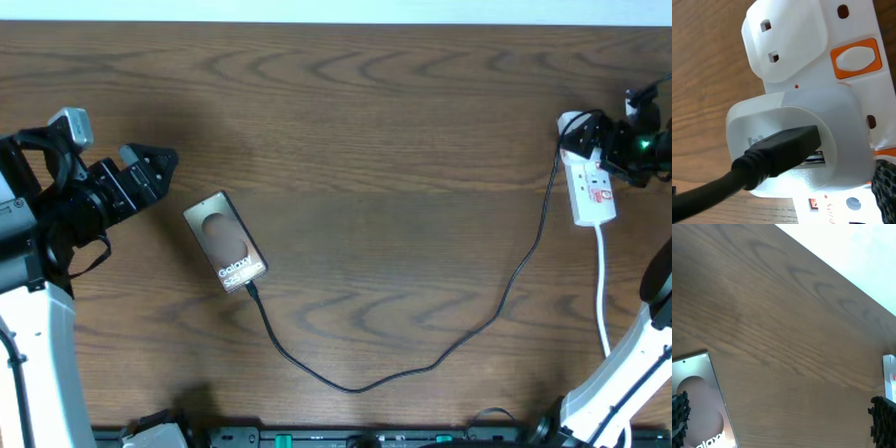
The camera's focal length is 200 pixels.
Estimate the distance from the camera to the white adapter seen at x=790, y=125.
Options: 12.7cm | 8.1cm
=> 8.1cm
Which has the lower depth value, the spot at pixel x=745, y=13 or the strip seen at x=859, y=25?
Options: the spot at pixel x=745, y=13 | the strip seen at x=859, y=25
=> the strip seen at x=859, y=25
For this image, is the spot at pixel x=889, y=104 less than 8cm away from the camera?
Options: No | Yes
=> No
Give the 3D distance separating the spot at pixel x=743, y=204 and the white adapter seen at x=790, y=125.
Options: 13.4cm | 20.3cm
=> 13.4cm
